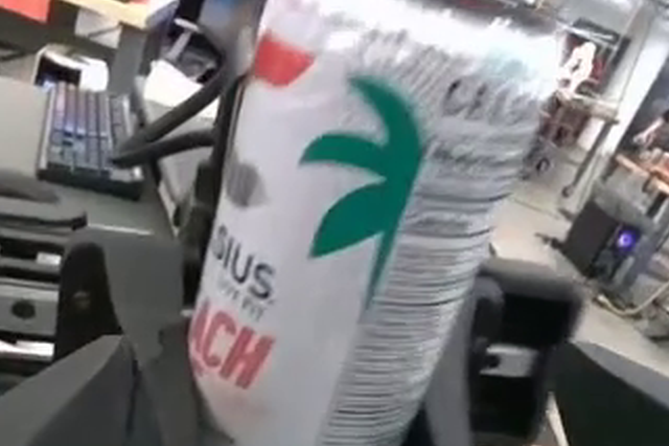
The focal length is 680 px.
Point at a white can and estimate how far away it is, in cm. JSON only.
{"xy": [398, 84], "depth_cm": 10.7}
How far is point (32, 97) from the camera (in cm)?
122.6
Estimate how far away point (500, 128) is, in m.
0.113
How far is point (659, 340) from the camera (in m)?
4.069
